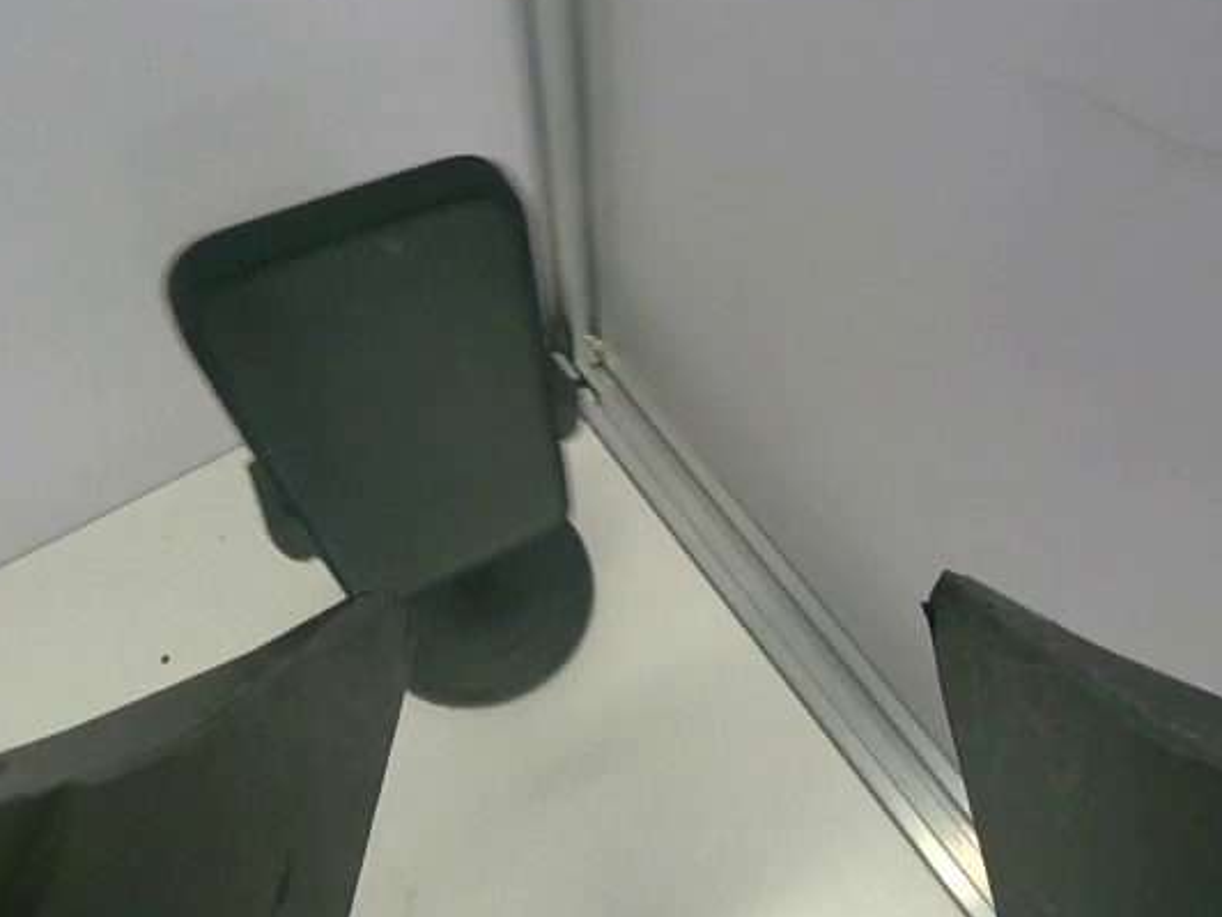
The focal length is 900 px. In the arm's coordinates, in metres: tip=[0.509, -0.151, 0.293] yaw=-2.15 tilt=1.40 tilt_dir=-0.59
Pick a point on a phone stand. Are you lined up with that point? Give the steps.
Phone stand: at (511, 621)
Where the gripper would land if lowered vertically: (654, 847)
Gap right in the picture ≈ -0.069 m
Gap up in the picture ≈ 0.100 m
Picture right, in the arm's axes = (cos(yaw), sin(yaw)) = (cos(-2.15), sin(-2.15)) = (-0.547, -0.837)
Picture up, in the arm's axes = (-sin(yaw), cos(yaw)) = (0.837, -0.547)
Move = gap right × picture right + gap up × picture up = -0.069 × (-0.547, -0.837) + 0.100 × (0.837, -0.547) = (0.121, 0.003) m
Target = tip + move = (0.509, -0.151) + (0.121, 0.003) = (0.630, -0.148) m
Length of the move = √(0.121² + 0.003²) = 0.121 m
Lined up (within 0.02 m)? 0.121 ≥ 0.02, so no
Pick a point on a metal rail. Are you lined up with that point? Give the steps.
Metal rail: at (791, 621)
Where the gripper would land if lowered vertically: (654, 847)
Gap right in the picture ≈ 0.066 m
Gap up in the picture ≈ 0.105 m
Picture right, in the arm's axes = (cos(yaw), sin(yaw)) = (cos(-2.15), sin(-2.15)) = (-0.547, -0.837)
Picture up, in the arm's axes = (-sin(yaw), cos(yaw)) = (0.837, -0.547)
Move = gap right × picture right + gap up × picture up = 0.066 × (-0.547, -0.837) + 0.105 × (0.837, -0.547) = (0.052, -0.113) m
Target = tip + move = (0.509, -0.151) + (0.052, -0.113) = (0.561, -0.264) m
Length of the move = √(0.052² + (-0.113)²) = 0.124 m
Lined up (within 0.02 m)? 0.124 ≥ 0.02, so no
